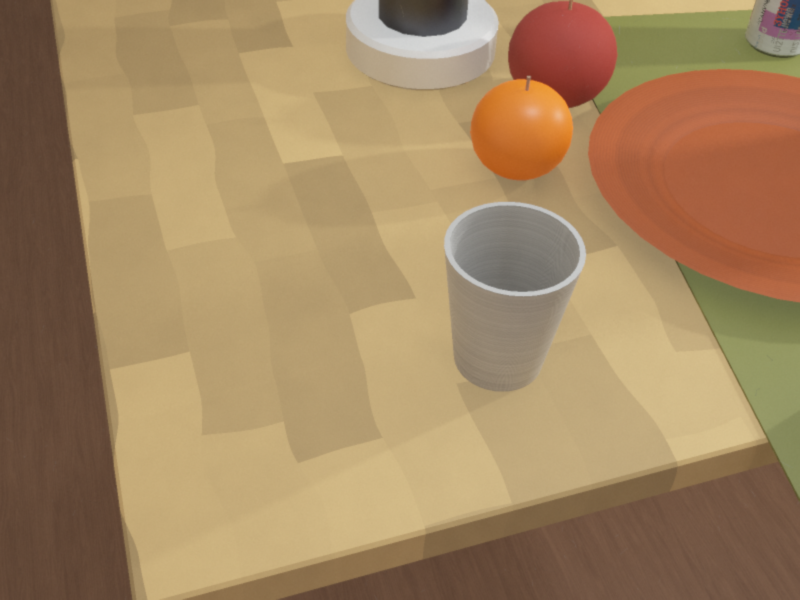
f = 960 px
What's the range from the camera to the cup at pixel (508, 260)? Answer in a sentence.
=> The cup at pixel (508, 260) has a depth from the camera of 551mm.
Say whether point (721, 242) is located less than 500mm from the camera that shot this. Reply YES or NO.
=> NO
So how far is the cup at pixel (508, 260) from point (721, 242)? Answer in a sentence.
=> Point (721, 242) lies at a distance from the cup at pixel (508, 260) of about 171mm.
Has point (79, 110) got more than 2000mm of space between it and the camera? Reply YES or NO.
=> NO
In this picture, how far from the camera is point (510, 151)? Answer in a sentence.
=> The range from the camera to point (510, 151) is 647mm.
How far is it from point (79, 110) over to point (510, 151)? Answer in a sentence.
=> The estimated distance from point (510, 151) to point (79, 110) is 332mm.
